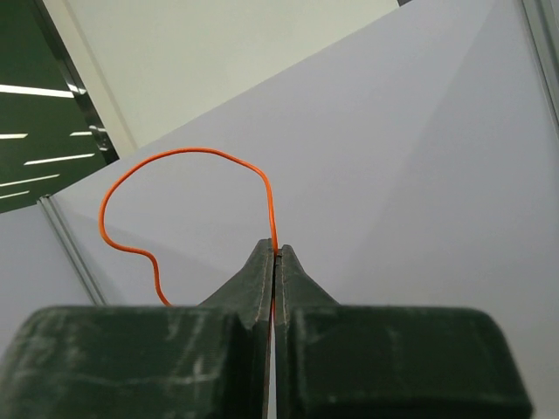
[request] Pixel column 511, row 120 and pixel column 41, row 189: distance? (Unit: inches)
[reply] 129.9in
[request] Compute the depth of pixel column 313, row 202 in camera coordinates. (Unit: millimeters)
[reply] 759mm
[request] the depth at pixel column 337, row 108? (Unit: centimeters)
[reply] 69.0cm
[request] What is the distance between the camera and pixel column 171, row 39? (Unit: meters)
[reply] 1.469m
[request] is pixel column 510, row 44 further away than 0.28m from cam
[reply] yes
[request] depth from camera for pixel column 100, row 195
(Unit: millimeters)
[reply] 896mm
